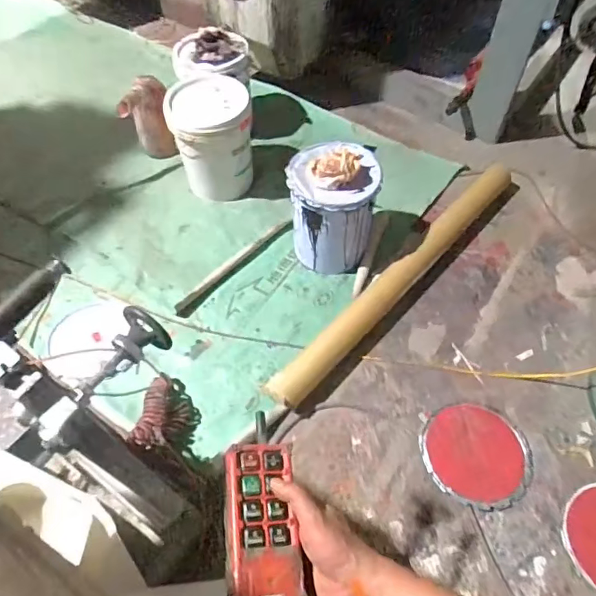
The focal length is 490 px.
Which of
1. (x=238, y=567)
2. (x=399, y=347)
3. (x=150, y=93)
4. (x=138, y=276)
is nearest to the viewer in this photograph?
(x=238, y=567)

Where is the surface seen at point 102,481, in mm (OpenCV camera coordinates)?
(-546, 514, 1366)

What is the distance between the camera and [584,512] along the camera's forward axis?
1357mm

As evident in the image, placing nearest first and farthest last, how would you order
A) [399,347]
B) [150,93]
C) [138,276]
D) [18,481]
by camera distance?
[18,481]
[399,347]
[138,276]
[150,93]

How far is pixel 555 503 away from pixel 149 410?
117.5 centimetres

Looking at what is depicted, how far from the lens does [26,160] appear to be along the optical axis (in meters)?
2.205

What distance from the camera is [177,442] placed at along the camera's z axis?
4.672 ft

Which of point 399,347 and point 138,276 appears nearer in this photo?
point 399,347

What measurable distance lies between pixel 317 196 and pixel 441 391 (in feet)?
2.411

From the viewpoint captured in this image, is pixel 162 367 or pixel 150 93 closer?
pixel 162 367

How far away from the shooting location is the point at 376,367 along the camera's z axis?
5.163 ft

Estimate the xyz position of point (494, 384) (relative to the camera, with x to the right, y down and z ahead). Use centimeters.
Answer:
(61.4, 27.0, 152.9)

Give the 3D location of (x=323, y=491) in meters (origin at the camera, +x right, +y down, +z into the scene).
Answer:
(0.072, 0.549, 1.387)

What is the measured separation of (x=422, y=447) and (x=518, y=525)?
1.043ft

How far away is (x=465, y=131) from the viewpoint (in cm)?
224.7

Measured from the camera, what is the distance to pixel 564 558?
1.296 metres

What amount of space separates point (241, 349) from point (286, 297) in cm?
24.3

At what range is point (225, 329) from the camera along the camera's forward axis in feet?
5.467

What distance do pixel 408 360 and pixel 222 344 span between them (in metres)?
0.616

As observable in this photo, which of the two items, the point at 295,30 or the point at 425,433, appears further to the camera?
the point at 295,30

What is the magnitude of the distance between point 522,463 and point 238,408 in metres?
0.854

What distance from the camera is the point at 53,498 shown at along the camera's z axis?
1.312 metres

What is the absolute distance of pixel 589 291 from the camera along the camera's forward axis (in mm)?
1733
